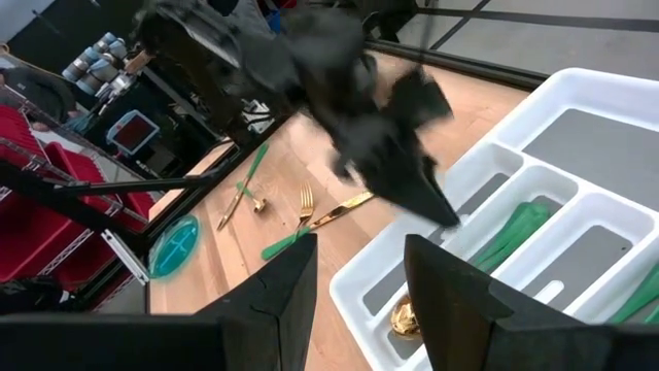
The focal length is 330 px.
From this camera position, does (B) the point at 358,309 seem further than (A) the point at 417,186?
Yes

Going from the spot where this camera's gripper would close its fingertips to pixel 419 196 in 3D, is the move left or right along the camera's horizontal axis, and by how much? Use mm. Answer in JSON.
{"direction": "right", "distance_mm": 70}

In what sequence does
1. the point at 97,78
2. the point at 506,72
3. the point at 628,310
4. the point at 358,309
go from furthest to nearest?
1. the point at 97,78
2. the point at 506,72
3. the point at 358,309
4. the point at 628,310

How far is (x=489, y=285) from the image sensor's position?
0.230 ft

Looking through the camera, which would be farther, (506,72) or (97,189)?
(97,189)

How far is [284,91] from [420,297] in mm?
300

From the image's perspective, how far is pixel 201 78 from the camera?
0.61 meters

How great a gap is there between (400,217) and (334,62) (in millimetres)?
196

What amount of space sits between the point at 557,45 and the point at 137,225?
1.98 metres

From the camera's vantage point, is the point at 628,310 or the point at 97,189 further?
the point at 97,189

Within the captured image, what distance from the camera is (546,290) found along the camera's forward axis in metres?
0.31

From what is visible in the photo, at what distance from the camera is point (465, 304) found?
0.222 ft

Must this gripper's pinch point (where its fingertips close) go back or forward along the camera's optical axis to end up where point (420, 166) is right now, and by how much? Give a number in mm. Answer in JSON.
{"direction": "forward", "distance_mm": 191}

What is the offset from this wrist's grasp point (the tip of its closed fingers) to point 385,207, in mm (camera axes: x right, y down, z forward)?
(68, 11, 371)

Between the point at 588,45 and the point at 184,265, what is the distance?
6.248ft

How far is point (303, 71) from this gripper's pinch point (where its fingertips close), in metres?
0.22

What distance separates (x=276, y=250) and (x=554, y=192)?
39.6 centimetres

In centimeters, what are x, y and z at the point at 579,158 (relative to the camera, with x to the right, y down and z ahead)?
(27.2, -3.2, 36.1)

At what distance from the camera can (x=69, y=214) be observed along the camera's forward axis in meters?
0.70

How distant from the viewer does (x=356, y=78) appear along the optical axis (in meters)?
0.30

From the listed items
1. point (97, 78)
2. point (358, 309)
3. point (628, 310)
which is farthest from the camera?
point (97, 78)

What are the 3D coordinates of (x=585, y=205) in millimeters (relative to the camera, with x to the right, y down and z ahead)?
(234, 17, 303)

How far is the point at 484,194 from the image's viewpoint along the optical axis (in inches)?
15.77

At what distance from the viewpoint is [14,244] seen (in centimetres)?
158.4

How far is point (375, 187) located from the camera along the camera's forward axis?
30.6 centimetres

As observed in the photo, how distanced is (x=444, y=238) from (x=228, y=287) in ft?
1.22

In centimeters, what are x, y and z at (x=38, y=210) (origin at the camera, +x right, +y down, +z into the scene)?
(-139.7, 11.2, 157.4)
